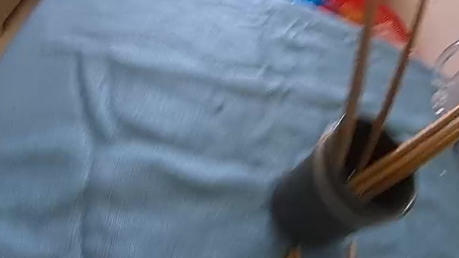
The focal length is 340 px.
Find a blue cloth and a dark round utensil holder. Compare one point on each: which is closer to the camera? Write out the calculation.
Blue cloth: at (137, 122), depth ≈ 29.1 cm
Dark round utensil holder: at (313, 206), depth ≈ 23.8 cm
Comparison: 23.8 < 29.1
Closer to the camera: dark round utensil holder
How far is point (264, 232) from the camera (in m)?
0.28
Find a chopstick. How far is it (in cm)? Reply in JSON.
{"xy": [377, 125], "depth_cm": 23.5}
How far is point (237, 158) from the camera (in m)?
0.31
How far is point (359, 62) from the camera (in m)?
0.20
